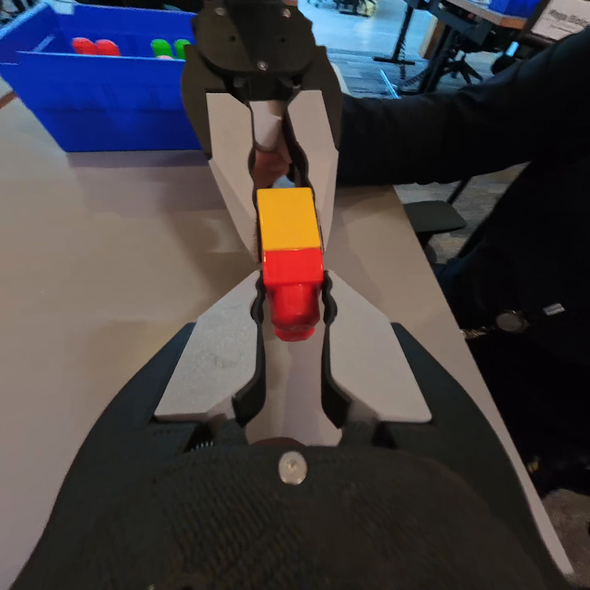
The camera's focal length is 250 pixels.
farther of the spot at (208, 180) and the spot at (328, 17):
spot at (328, 17)
farther from camera (the spot at (96, 31) vs the spot at (433, 415)):
spot at (96, 31)
how much farther the spot at (473, 195) is than the spot at (370, 414) (millimeters):
1679
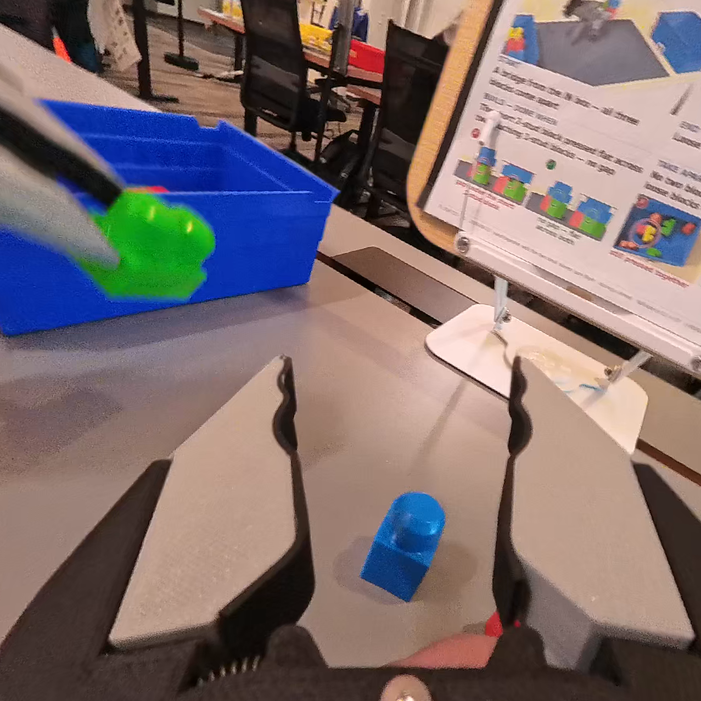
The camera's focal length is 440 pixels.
farther of the spot at (236, 25) and the spot at (22, 334):
spot at (236, 25)
farther from camera (the spot at (66, 588) vs the spot at (309, 113)):
spot at (309, 113)
